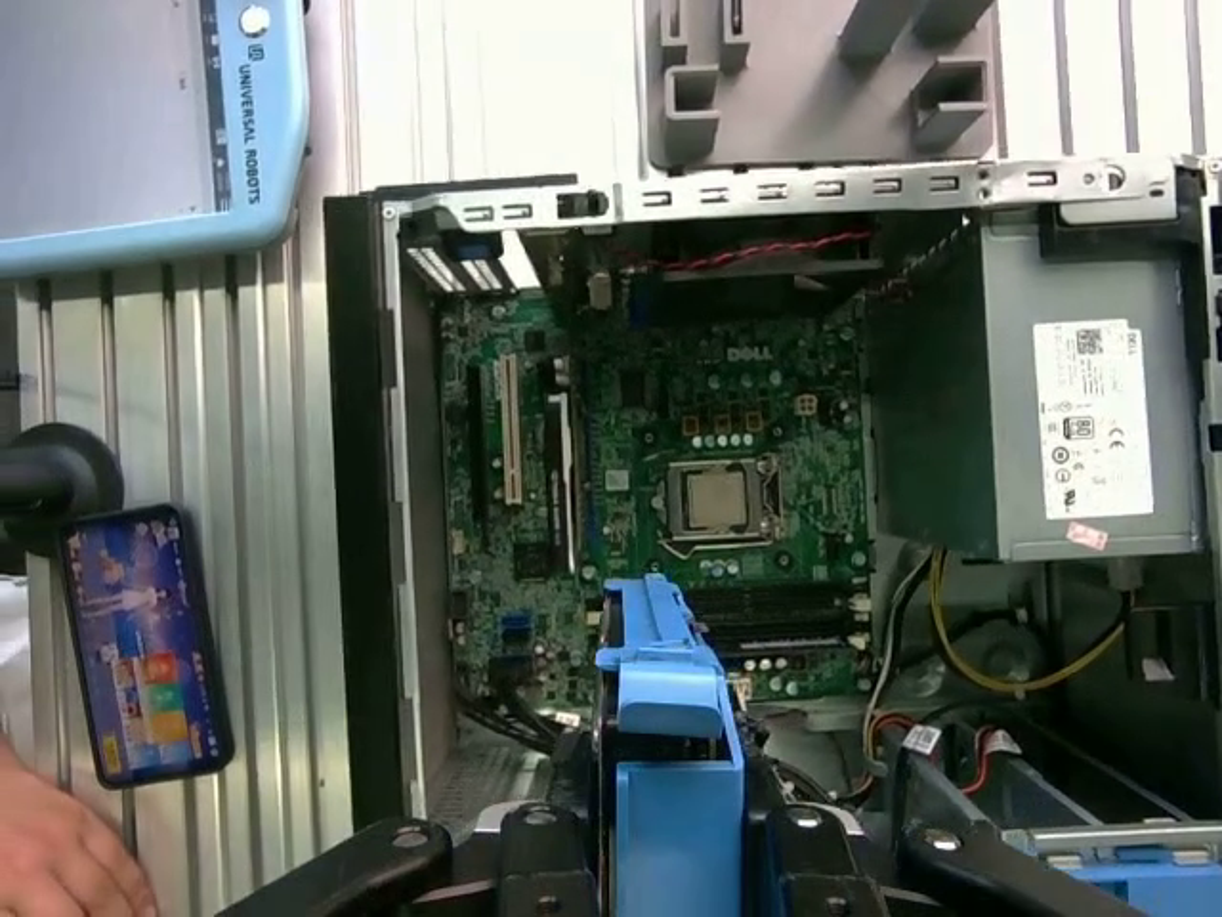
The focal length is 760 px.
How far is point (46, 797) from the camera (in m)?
0.453
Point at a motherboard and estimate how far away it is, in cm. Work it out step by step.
Position in the image: (625, 444)
Edges: (448, 505), (866, 489)
Size in pixels = √((866 - 448)² + (505 - 489)²) = 418 px
Actual size ≈ 24.4 cm
Depth = focal length · actual size / size in pixels = 760 · 24.4 / 418 = 44.4 cm
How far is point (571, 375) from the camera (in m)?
0.376
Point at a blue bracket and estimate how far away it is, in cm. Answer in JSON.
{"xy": [676, 807], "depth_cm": 12.4}
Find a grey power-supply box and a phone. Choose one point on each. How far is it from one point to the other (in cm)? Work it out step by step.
Grey power-supply box: pixel (1033, 381), depth ≈ 29.8 cm
Phone: pixel (134, 583), depth ≈ 45.2 cm
Difference across the image ≈ 46.7 cm
Depth difference = 45.2 - 29.8 = 15.4 cm
Total distance = √(difference across the image² + depth difference²) = √(46.7² + 15.4²) = 49.2 cm
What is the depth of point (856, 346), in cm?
44.2
